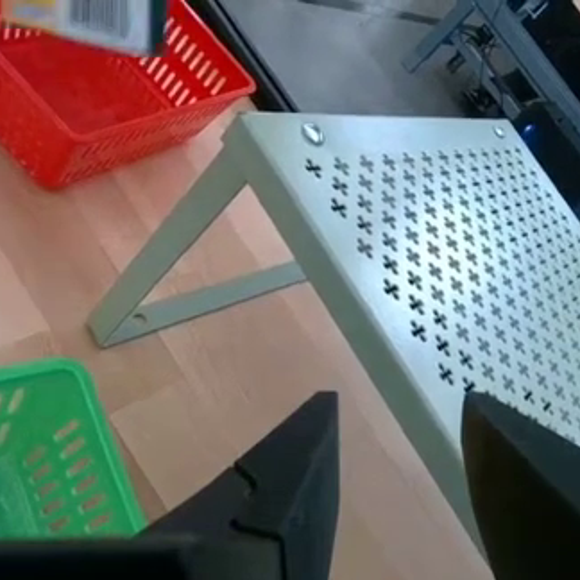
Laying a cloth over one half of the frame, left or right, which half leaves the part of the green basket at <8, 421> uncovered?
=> right
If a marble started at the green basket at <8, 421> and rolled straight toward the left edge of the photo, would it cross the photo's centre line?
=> no
